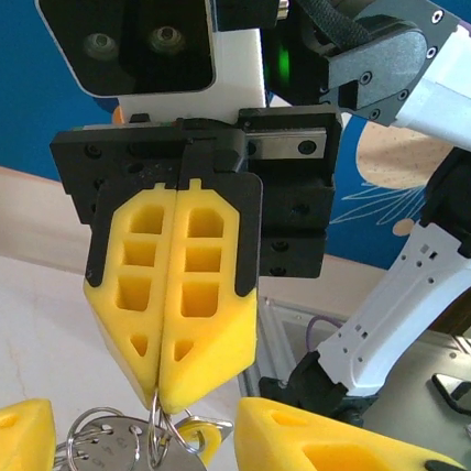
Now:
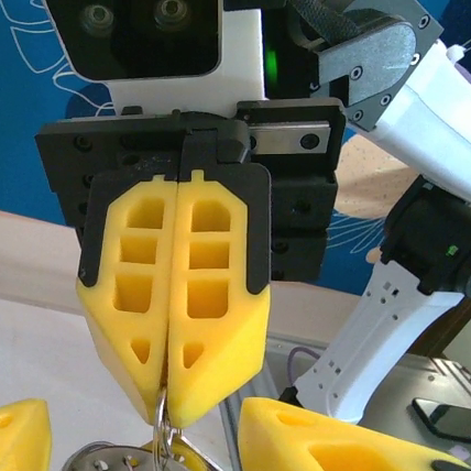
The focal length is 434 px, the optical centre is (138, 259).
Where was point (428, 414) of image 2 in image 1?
[449, 390]
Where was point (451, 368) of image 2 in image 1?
out of view
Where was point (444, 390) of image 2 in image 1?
[466, 367]
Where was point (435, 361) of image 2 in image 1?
[457, 339]
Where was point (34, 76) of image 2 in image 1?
hidden
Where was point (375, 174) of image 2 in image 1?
[409, 142]
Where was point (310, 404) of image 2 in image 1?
[331, 370]
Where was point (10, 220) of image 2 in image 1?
[33, 182]
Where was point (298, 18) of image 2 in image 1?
moved
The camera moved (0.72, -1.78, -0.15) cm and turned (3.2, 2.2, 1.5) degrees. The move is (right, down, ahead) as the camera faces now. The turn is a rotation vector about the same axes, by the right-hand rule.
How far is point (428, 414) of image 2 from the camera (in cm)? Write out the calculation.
In image 1: (449, 390)
Lens distortion: too large to triangulate
Depth by eye: about 75.3 cm
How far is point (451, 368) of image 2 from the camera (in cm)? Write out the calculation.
In image 1: out of view, so can't triangulate
Depth by eye: about 92.0 cm
